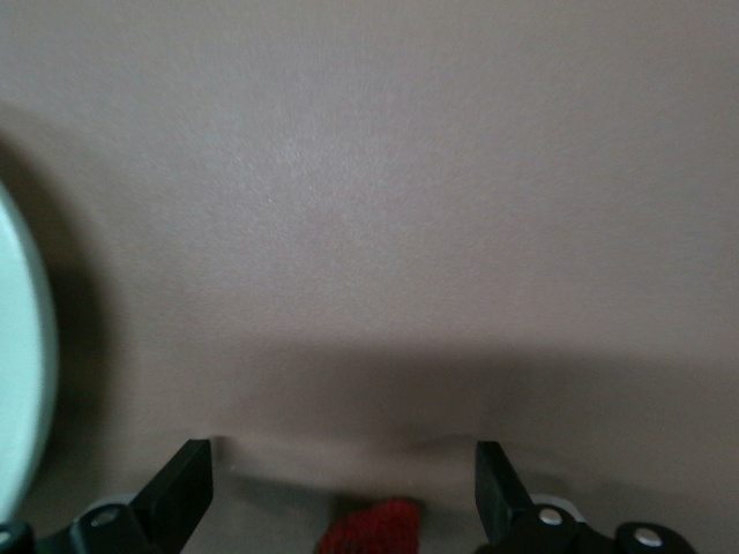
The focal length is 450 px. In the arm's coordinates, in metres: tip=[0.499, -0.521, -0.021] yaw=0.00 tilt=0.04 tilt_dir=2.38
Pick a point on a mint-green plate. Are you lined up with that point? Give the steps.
Mint-green plate: pixel (27, 317)
Going straight down, the gripper lands at: (345, 451)
Offset right in the image ≈ -0.084 m
Offset up in the image ≈ 0.057 m
Image right, in the arm's axes = (cos(yaw), sin(yaw)) = (cos(0.00), sin(0.00)) = (1.000, 0.000)
Image up, in the arm's axes = (-sin(yaw), cos(yaw)) = (0.000, 1.000)
Move = offset right × image right + offset up × image up = -0.084 × (1.000, 0.000) + 0.057 × (0.000, 1.000) = (-0.084, 0.057) m
Goal = tip + move = (0.499, -0.521) + (-0.084, 0.057) = (0.415, -0.464) m
Distance to move = √((-0.084)² + 0.057²) = 0.102 m
Lined up (within 0.02 m)? 0.102 ≥ 0.02, so no
